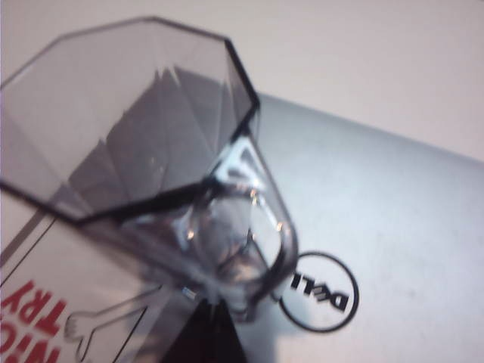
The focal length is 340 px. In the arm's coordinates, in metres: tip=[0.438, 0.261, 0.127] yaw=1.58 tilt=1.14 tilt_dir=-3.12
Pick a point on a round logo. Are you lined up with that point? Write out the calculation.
Round logo: pixel (320, 300)
Spot straight below the gripper: (231, 353)
Gap right in the image ≈ 0.042 m
Gap up in the image ≈ 0.024 m
Image right, in the arm's axes = (cos(yaw), sin(yaw)) = (cos(1.58), sin(1.58)) = (-0.009, 1.000)
Image up, in the arm's axes = (-sin(yaw), cos(yaw)) = (-1.000, -0.009)
Move = gap right × image right + gap up × image up = 0.042 × (-0.009, 1.000) + 0.024 × (-1.000, -0.009) = (-0.024, 0.042) m
New position = tip + move = (0.438, 0.261) + (-0.024, 0.042) = (0.414, 0.303) m
Length of the move = √((-0.024)² + 0.042²) = 0.048 m
Lined up (within 0.02 m)? 0.048 ≥ 0.02, so no
